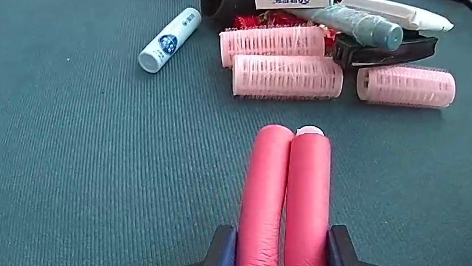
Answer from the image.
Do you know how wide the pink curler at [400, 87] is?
about 2.8 cm
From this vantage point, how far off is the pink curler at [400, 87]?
about 23.5 cm
